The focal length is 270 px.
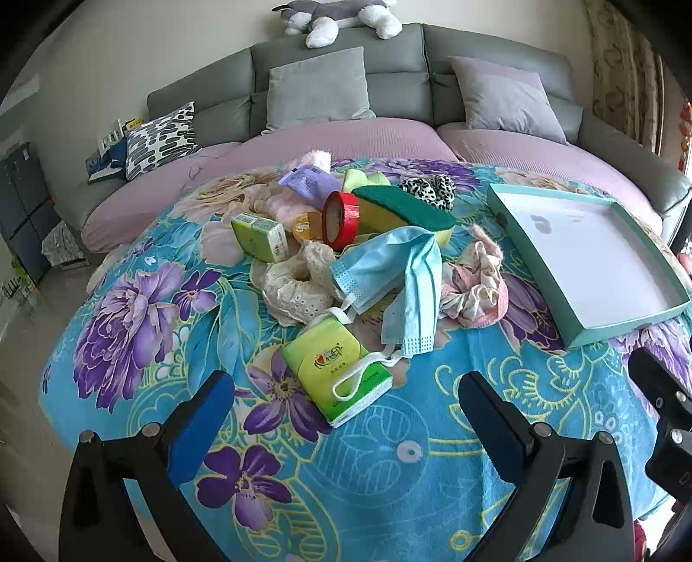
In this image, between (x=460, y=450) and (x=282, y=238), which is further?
(x=282, y=238)

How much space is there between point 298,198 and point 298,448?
0.930 feet

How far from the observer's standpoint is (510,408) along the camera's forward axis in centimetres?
7.3

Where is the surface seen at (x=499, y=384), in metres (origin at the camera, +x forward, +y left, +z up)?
(0.157, -0.108, -0.060)

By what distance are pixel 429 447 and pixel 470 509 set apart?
0.164 feet

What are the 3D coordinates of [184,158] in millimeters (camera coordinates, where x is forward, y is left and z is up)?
(828, 653, 566)

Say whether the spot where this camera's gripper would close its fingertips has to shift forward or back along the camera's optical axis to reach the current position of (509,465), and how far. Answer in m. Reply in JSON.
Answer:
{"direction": "back", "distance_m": 0.070}

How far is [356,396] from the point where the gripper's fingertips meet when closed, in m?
0.03

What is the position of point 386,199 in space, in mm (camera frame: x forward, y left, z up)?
(237, -39, 93)

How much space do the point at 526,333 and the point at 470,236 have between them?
129mm

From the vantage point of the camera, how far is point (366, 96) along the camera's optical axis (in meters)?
0.75

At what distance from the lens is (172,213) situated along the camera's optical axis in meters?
0.41

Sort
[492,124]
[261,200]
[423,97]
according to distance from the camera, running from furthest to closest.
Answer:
[423,97] > [492,124] > [261,200]

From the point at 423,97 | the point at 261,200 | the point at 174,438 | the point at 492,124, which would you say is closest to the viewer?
the point at 174,438

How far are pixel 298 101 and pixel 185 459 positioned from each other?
3.372 ft

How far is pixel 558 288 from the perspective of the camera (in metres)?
0.17

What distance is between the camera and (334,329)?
180 millimetres

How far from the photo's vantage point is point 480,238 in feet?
0.70

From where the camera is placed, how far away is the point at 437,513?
0.10 m

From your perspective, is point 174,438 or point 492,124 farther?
point 492,124

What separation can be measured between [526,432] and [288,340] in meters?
0.18

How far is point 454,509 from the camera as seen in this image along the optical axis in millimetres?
105

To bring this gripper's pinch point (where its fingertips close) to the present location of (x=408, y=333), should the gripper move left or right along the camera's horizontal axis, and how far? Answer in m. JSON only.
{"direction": "right", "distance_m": 0.041}

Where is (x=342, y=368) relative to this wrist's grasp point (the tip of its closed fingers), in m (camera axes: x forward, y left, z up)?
(0.028, 0.001, -0.008)

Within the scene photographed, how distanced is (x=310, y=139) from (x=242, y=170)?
0.674 ft

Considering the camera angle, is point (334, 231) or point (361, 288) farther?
point (334, 231)

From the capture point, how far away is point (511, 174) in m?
0.38
